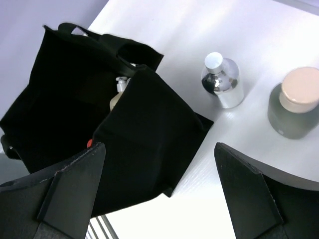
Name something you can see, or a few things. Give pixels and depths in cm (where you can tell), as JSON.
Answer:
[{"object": "small clear silver-capped bottle", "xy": [222, 82]}, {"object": "black boxy canvas bag", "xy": [150, 125], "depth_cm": 27.1}, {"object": "dull beige pump", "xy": [120, 87]}, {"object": "grey-green bottle", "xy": [291, 120], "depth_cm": 29.0}]

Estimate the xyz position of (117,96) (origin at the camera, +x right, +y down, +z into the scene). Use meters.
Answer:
(-0.107, -0.063, 0.478)

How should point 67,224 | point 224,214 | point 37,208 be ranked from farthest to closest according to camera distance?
point 224,214 → point 67,224 → point 37,208

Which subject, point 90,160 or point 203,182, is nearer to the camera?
point 90,160

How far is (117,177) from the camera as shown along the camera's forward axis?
10.73 inches

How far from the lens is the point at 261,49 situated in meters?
0.453

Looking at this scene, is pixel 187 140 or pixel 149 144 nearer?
pixel 149 144

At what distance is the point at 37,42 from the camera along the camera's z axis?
0.728m

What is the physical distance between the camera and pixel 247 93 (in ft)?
1.457

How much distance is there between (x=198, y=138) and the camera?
17.93 inches

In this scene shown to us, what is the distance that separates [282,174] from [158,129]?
0.211 m

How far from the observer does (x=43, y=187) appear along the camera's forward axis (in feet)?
0.242

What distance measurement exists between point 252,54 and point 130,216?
0.503 m

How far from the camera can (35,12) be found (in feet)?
2.180

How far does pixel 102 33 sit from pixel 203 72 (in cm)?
51.9

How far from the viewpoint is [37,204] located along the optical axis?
0.070 metres

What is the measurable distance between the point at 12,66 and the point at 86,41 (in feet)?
2.058

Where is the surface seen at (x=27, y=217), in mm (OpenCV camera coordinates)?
(-45, 32, 65)
